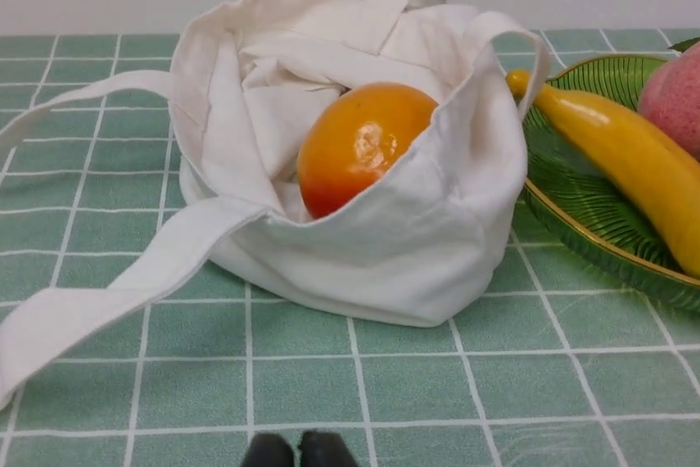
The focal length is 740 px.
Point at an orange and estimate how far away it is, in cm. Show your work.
Pixel: (359, 143)
Endpoints: (302, 196), (408, 86)
Span in the image = √((408 − 302)² + (196 − 86)²) = 153 px
Real span ≈ 7.0 cm
Depth = focal length × real span ÷ span in the image = 740 × 7.0 ÷ 153 = 33.9 cm
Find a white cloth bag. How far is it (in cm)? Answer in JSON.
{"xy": [391, 228], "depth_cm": 27.6}
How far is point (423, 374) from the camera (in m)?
0.32
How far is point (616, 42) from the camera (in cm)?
56.7
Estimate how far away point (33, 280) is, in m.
0.36
